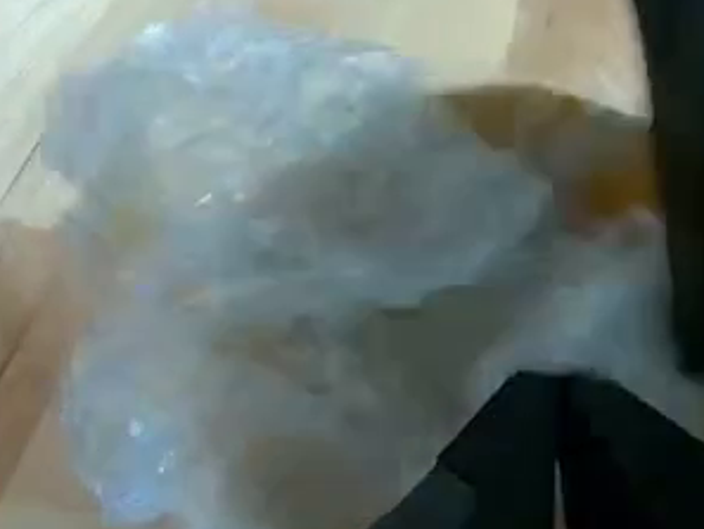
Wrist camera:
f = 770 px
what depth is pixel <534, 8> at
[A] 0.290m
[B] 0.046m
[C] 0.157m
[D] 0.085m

A

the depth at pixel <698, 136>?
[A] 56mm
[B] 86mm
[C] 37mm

B

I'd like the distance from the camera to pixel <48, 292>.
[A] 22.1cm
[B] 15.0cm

A

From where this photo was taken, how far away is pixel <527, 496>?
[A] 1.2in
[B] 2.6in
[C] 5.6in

B

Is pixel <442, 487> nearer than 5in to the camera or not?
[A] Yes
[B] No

A

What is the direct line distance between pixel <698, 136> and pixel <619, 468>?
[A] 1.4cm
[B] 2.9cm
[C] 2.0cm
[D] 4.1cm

D

